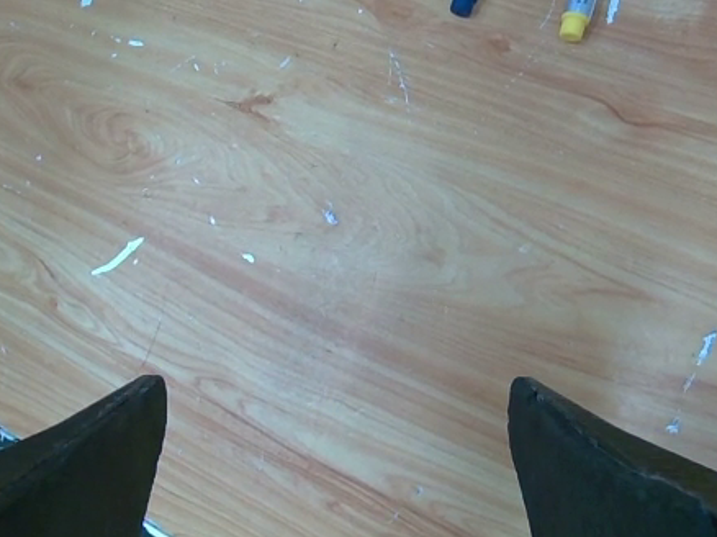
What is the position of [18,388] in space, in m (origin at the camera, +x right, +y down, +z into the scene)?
(-0.178, 0.063, 0.324)

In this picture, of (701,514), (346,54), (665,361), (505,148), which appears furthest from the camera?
(346,54)

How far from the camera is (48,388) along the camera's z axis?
0.32 m

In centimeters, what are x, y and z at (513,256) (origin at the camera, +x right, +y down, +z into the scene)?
(6.2, -0.5, 26.0)

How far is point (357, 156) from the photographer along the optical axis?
0.923ft

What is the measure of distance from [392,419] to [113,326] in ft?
0.48

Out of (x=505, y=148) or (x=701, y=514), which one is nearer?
(x=701, y=514)

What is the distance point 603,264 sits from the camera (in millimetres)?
250

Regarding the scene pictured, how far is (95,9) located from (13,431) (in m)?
0.22

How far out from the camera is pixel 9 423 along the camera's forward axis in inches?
12.77

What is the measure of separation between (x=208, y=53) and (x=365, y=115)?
8.6cm

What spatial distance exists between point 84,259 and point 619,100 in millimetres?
256

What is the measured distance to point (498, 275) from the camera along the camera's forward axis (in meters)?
0.26

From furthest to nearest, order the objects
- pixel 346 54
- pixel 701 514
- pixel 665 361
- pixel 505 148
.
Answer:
pixel 346 54, pixel 505 148, pixel 665 361, pixel 701 514

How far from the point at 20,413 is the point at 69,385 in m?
0.04

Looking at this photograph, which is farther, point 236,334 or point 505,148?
point 236,334

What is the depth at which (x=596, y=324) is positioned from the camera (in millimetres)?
249

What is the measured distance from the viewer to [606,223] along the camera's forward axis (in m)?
0.25

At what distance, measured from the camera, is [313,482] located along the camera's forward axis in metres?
0.28

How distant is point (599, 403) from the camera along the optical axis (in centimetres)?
24.6

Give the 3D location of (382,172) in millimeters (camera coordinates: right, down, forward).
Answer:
(10, -41, 278)

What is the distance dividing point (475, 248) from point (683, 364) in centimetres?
9.0

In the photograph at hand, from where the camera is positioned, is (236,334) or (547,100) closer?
(547,100)
